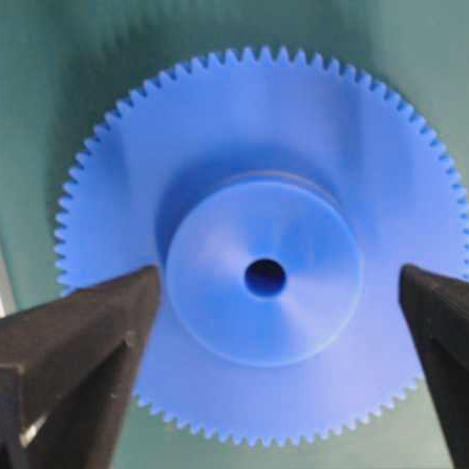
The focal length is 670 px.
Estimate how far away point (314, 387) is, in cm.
21.6
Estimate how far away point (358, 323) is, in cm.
21.0
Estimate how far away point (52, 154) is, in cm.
21.0
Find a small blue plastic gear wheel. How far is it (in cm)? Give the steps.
Location: (261, 246)
Endpoints: (159, 73), (380, 408)
Span in pixels = √((380 - 159)² + (408 - 73)²) = 401 px
Physical span ≈ 12.5 cm
Distance = focal length × physical span / span in pixels = 670 × 12.5 / 401 = 20.9 cm
